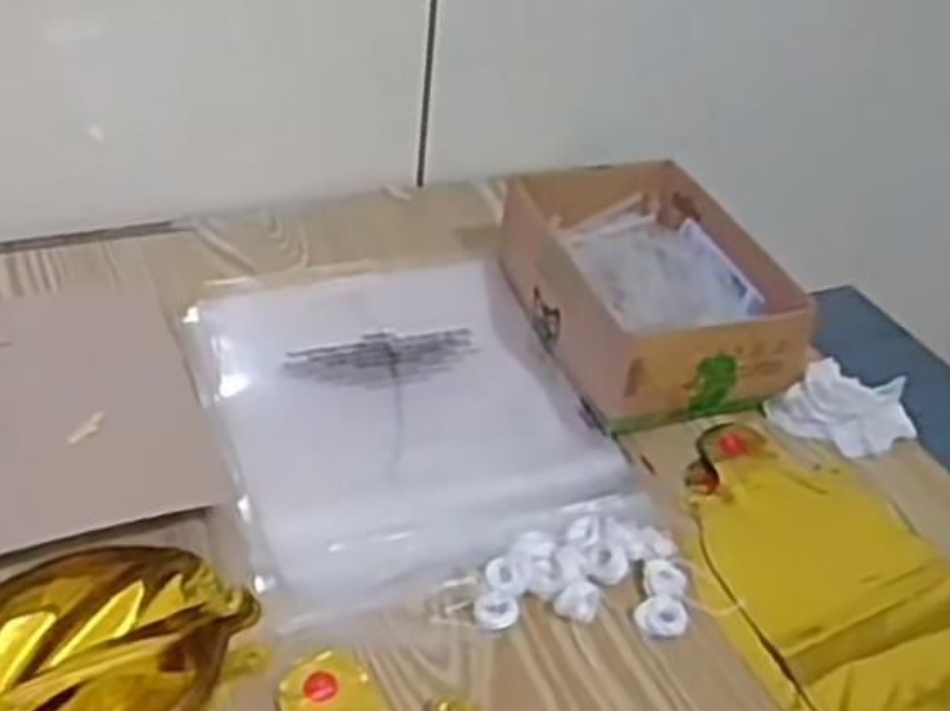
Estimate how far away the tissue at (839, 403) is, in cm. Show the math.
Edge pixels: (766, 402), (916, 440)
True size ≈ 9.0 cm
Size in the image = √((916 - 766)² + (440 - 402)²) = 155 px
Focal length ≈ 1210 px
Depth = focal length × true size / size in the image = 1210 × 9.0 / 155 = 70.3 cm
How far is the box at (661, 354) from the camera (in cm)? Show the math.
Edge pixels: (514, 297), (810, 297)
True size ≈ 18.3 cm
Size in the image = 810 - 514 = 296 px
Depth = focal length × true size / size in the image = 1210 × 18.3 / 296 = 74.8 cm
